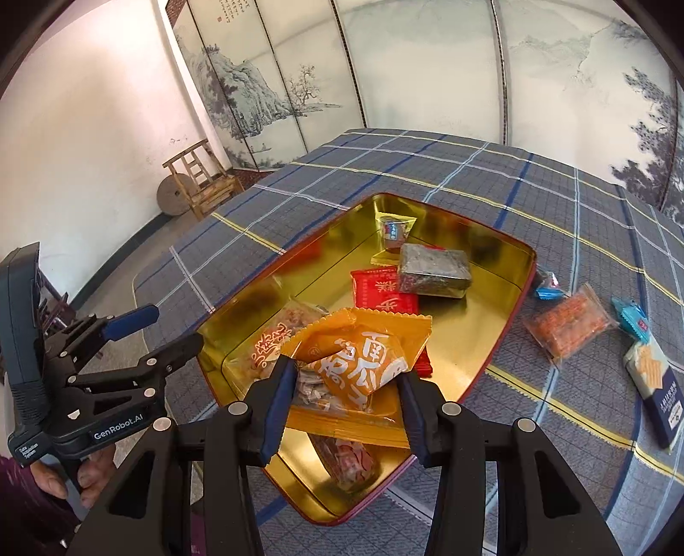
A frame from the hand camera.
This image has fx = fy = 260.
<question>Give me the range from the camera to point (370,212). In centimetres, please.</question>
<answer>roughly 27.0 cm</answer>
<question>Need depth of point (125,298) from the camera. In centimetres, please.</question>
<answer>roughly 167.3 cm</answer>
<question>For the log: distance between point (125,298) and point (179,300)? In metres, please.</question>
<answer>roughly 2.134 m</answer>
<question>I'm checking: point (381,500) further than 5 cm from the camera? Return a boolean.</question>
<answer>true</answer>
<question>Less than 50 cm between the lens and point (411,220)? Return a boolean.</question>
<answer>true</answer>
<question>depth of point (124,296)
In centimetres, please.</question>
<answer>roughly 170.2 cm</answer>
